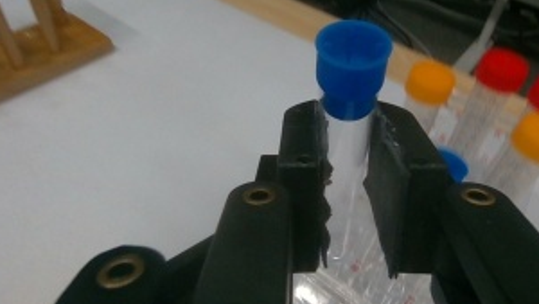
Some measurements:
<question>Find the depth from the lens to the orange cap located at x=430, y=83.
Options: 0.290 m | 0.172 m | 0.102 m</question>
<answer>0.172 m</answer>
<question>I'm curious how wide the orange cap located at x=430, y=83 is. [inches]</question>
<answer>0.8 in</answer>
